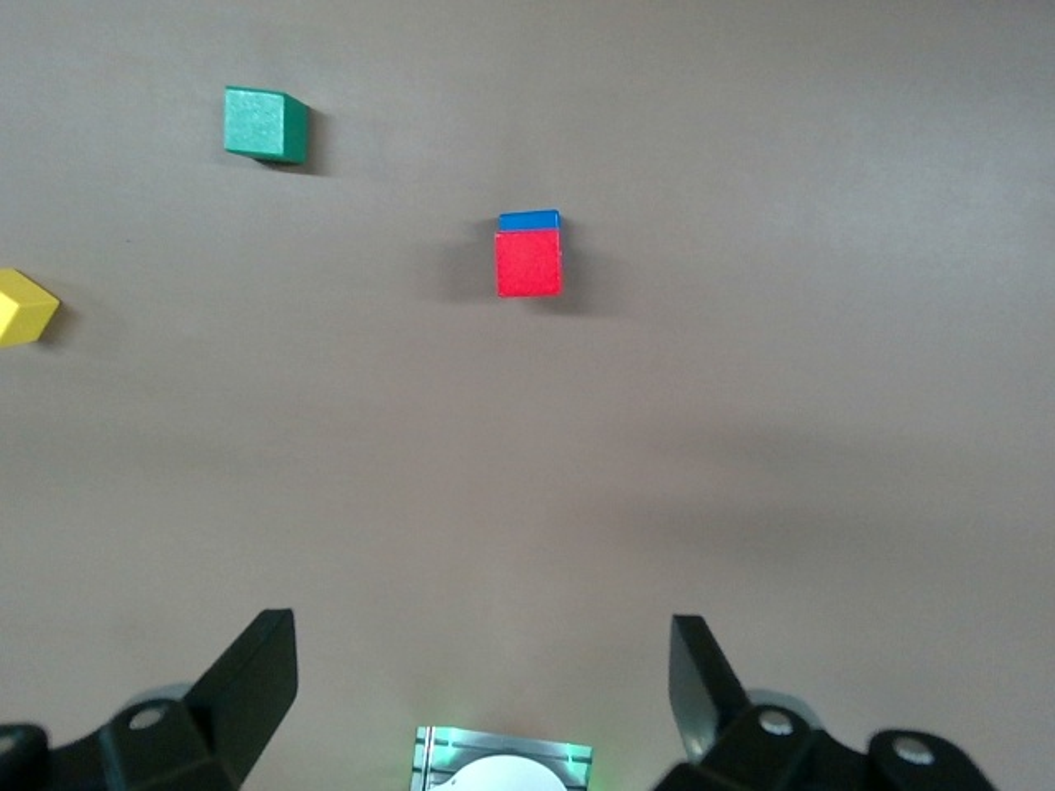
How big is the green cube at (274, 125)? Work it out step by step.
Physical span ≈ 6.3 cm
Edges: (225, 121), (307, 129)
Span in the image = √((307 - 225)² + (129 - 121)²) = 82 px
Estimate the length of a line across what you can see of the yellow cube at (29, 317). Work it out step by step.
Physical span ≈ 5.7 cm
Edges: (29, 279), (29, 341)
Span in the image = 341 - 279 = 62 px
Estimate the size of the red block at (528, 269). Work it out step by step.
Physical span ≈ 4.9 cm
Edges: (527, 232), (530, 296)
Span in the image = √((530 - 527)² + (296 - 232)²) = 64 px
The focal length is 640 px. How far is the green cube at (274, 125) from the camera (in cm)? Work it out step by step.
Distance from the camera = focal length × physical span / span in the image = 640 × 6.3 / 82 = 49.2 cm
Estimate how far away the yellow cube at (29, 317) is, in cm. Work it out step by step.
Distance from the camera = focal length × physical span / span in the image = 640 × 5.7 / 62 = 58.8 cm
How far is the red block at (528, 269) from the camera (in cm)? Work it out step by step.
Distance from the camera = focal length × physical span / span in the image = 640 × 4.9 / 64 = 49.0 cm
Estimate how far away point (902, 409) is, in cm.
60.0
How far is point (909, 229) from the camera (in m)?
0.56
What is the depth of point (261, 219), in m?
0.57
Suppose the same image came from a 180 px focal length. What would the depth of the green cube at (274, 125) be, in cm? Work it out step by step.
Distance from the camera = focal length × physical span / span in the image = 180 × 6.3 / 82 = 13.8 cm
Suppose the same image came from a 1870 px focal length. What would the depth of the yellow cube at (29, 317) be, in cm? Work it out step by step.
Distance from the camera = focal length × physical span / span in the image = 1870 × 5.7 / 62 = 171.9 cm
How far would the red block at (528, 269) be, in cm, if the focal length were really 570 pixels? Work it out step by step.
Distance from the camera = focal length × physical span / span in the image = 570 × 4.9 / 64 = 43.6 cm
